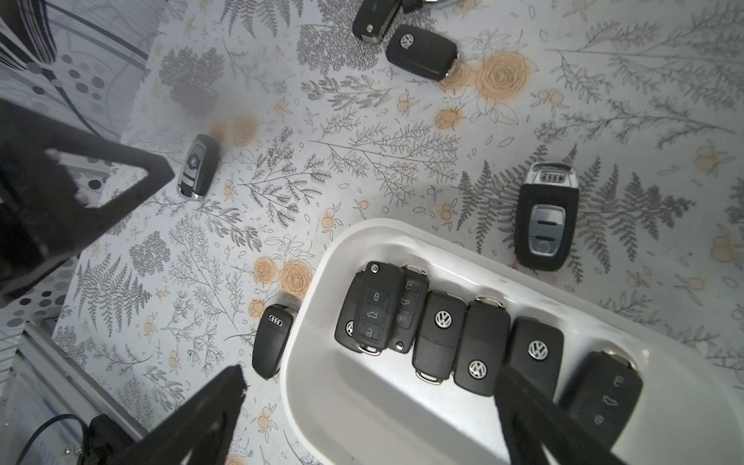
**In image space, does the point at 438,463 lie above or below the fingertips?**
below

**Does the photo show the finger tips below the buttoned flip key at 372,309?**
yes

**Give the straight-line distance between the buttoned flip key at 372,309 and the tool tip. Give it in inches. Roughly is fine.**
4

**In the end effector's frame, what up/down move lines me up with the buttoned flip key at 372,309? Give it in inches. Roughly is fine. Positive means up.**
-2

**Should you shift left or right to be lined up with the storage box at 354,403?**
left

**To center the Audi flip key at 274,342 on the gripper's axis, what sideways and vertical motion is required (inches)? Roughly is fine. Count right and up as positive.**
(-4, -4)

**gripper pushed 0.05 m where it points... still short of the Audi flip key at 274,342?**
yes

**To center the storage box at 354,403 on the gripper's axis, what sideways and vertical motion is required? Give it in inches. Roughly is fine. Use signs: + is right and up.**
(-1, -6)

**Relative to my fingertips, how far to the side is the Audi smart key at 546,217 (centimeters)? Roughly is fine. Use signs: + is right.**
13

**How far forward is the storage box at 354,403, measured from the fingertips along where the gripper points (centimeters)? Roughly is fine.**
8

